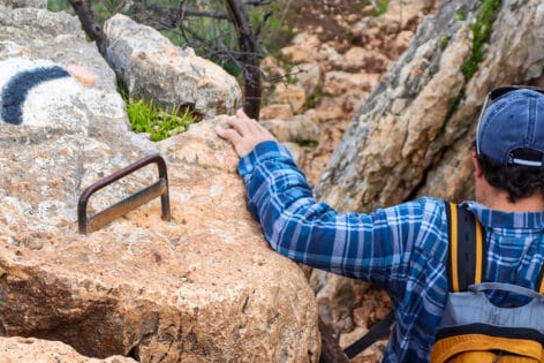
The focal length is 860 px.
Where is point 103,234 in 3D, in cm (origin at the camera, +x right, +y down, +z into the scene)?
(-60, 19, 307)

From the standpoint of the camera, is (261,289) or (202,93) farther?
(202,93)

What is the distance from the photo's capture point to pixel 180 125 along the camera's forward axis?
12.5ft

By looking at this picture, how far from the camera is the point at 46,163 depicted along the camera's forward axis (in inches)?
131

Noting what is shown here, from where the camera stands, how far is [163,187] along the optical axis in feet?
10.4

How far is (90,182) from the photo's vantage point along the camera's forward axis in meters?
3.27

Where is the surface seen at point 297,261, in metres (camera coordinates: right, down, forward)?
(0.10, 0.30, 3.19)

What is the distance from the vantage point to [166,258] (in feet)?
9.97

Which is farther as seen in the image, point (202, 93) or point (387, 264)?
point (202, 93)

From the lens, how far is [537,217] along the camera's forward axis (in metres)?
2.98

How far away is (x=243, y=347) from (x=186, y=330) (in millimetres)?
222

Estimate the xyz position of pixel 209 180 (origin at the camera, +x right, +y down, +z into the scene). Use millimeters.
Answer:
(-253, -2, 3495)

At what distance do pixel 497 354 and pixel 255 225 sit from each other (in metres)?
1.05

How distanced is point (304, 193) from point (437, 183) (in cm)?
345

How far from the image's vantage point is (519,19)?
6356mm

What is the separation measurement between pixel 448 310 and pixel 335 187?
403cm

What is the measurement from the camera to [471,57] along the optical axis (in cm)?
660

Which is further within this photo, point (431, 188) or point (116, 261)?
point (431, 188)

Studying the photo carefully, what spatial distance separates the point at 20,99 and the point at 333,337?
6.68ft

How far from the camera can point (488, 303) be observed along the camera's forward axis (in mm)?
2920

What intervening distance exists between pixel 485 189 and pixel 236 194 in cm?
100

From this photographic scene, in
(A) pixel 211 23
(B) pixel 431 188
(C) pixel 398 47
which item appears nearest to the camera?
(B) pixel 431 188

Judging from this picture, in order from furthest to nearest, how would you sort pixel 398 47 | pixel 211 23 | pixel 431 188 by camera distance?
pixel 398 47 → pixel 211 23 → pixel 431 188
